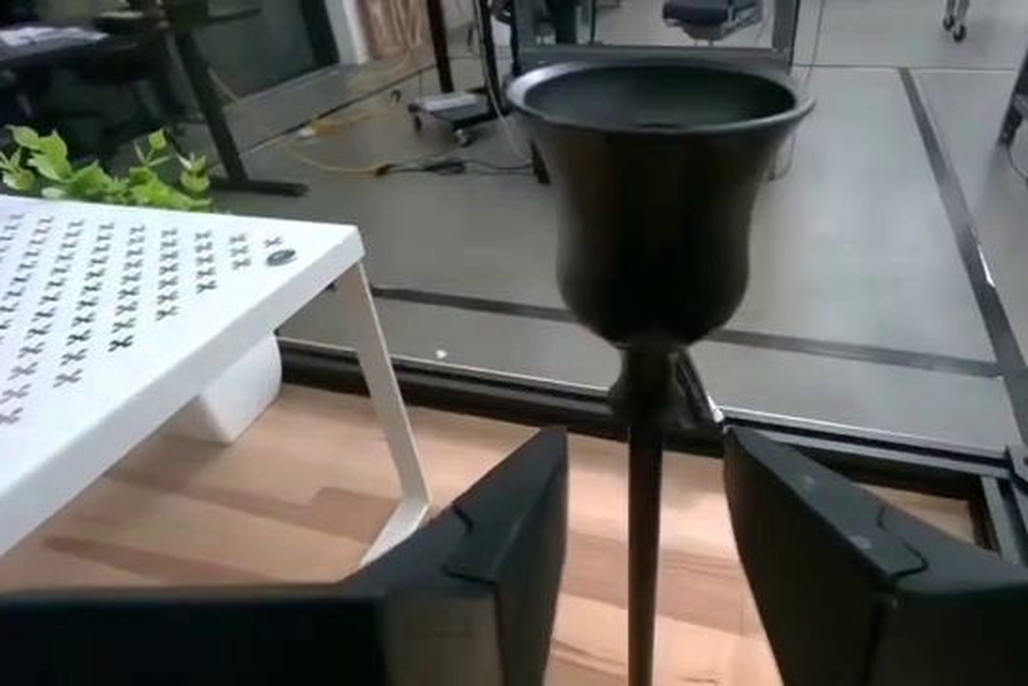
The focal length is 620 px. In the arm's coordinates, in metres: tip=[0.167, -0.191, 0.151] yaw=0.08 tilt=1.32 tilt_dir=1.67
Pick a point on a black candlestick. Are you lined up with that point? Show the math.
Black candlestick: pixel (655, 210)
Spot straight below the gripper: (658, 453)
Error right in the picture ≈ 0.001 m
Error up in the picture ≈ -0.005 m (measured in the arm's xy plane; from this camera angle, the point appears above the landing spot)
Picture right, in the arm's axes = (cos(yaw), sin(yaw)) = (cos(0.08), sin(0.08)) = (0.997, 0.080)
Picture up, in the arm's axes = (-sin(yaw), cos(yaw)) = (-0.080, 0.997)
Move = error right * picture right + error up * picture up = 0.001 * (0.997, 0.080) + (-0.005) * (-0.080, 0.997) = (0.001, -0.005) m
Goal = tip + move = (0.167, -0.191) + (0.001, -0.005) = (0.168, -0.196) m
Length of the move = sqrt(0.001^2 + (-0.005)^2) = 0.005 m
Lined up (within 0.02 m)? 0.005 < 0.02, so yes
